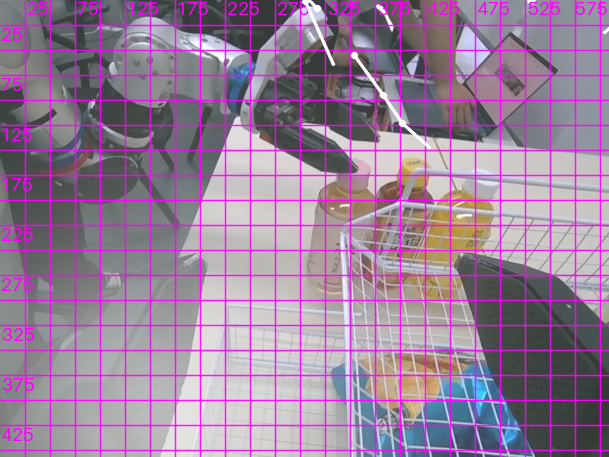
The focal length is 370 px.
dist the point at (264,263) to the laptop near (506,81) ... 111.5 cm
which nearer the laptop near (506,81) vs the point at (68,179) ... The point at (68,179)
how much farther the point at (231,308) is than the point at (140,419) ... 34.6 cm
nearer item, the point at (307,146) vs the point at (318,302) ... The point at (307,146)
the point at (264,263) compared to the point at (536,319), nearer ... The point at (536,319)
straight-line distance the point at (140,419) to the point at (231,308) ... 35.3 cm
